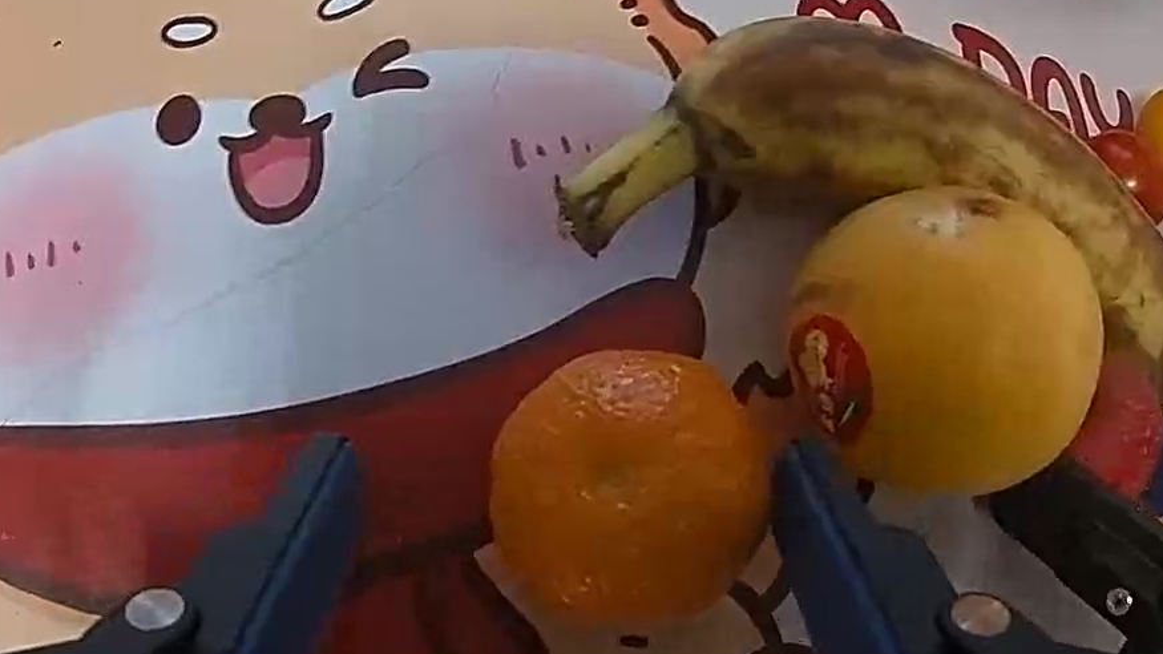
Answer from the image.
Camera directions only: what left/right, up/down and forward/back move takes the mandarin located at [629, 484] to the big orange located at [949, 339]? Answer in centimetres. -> 4.7 right, then 1.7 up, then 0.6 forward
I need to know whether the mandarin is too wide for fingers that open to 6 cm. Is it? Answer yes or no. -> No
